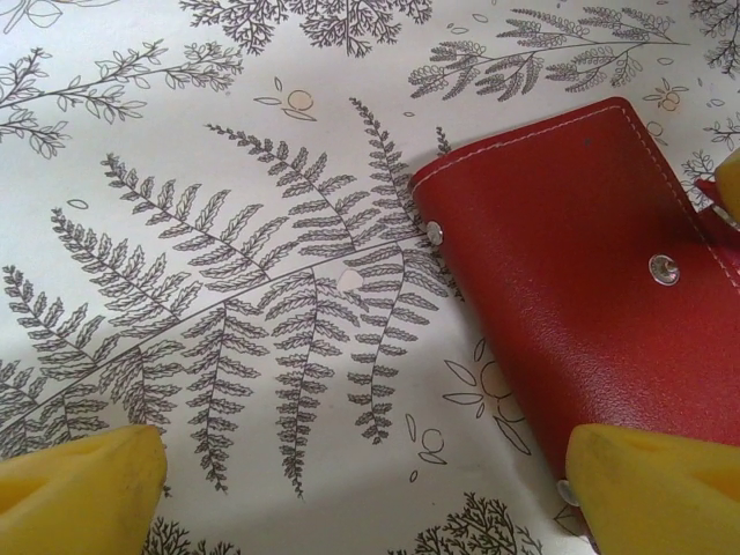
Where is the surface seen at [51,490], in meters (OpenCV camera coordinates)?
(-0.043, 0.028, 0.059)

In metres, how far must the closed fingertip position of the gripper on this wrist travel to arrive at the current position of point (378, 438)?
0.021

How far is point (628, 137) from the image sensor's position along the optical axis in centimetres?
13.1

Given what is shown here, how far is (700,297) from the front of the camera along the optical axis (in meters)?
0.119

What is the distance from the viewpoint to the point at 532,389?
11.1 centimetres

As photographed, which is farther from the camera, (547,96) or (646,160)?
(547,96)

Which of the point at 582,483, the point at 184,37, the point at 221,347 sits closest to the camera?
the point at 582,483

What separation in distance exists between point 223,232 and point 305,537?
7.9cm

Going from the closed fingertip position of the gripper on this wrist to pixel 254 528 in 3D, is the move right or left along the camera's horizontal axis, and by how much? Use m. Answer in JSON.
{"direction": "left", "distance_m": 0.030}

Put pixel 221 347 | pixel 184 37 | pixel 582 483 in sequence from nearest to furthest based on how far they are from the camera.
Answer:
pixel 582 483, pixel 221 347, pixel 184 37

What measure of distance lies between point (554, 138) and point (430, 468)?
0.313 ft

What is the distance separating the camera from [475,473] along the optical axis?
0.378 feet

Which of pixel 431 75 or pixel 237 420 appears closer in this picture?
pixel 237 420

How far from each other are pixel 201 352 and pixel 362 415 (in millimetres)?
44

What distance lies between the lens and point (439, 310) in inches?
4.93

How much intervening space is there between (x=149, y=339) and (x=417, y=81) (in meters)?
0.110

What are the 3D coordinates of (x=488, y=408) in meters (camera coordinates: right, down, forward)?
(0.031, 0.035, 0.120)

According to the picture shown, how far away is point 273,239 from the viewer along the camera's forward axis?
124 mm

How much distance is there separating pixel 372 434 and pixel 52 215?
0.331ft

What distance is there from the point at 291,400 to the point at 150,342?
0.038 metres

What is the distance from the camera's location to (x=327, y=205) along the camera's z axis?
0.422 ft

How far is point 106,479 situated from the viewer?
0.225ft

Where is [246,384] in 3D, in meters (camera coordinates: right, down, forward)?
(-0.032, 0.027, 0.113)

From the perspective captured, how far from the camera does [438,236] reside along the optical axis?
0.119 meters

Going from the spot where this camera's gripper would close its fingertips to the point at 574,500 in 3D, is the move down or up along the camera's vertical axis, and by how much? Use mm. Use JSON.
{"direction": "down", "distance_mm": 20}

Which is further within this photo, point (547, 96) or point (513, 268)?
point (547, 96)

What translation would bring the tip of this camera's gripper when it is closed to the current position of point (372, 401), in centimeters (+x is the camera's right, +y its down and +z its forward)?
(-0.2, -0.3, 2.2)
